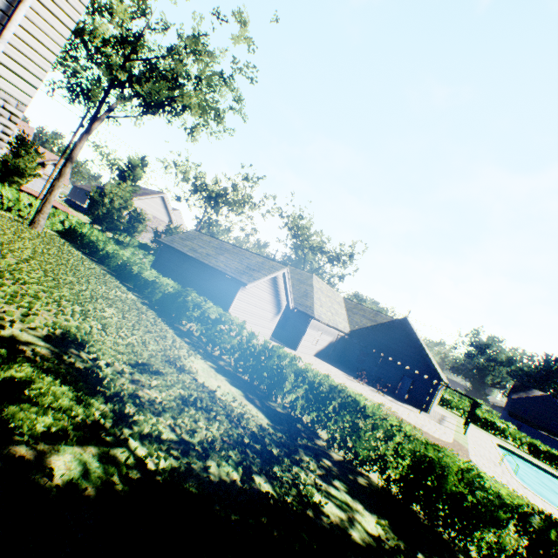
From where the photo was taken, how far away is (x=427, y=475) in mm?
7070

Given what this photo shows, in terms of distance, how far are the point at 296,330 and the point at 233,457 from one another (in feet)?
66.5

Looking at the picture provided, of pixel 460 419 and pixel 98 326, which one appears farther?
pixel 460 419

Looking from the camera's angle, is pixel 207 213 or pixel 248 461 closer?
pixel 248 461

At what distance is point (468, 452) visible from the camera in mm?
18547

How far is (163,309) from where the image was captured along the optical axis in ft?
52.1

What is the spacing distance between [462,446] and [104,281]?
81.3 feet

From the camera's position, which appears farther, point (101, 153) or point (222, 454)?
point (101, 153)

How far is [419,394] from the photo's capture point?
27.3 m

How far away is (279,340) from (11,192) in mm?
25000

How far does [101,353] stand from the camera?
6012 millimetres

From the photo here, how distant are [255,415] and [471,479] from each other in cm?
557

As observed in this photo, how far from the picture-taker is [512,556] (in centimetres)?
599

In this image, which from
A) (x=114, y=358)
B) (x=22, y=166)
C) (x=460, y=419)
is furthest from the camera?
(x=460, y=419)

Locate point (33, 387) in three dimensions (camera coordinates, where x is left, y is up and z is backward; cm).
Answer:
(317, -140, -360)

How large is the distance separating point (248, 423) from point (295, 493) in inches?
82.1

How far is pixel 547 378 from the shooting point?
2842 inches

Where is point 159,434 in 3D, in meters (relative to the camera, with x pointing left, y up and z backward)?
(1.94, -2.52, -4.52)

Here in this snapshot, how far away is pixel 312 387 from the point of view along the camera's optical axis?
936 centimetres

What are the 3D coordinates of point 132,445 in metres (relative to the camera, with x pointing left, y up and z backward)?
(2.03, -2.31, -3.86)

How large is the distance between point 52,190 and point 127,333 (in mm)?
19560

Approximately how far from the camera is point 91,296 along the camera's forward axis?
8.83m

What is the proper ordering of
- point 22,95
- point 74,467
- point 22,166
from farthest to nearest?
point 22,166 > point 22,95 > point 74,467
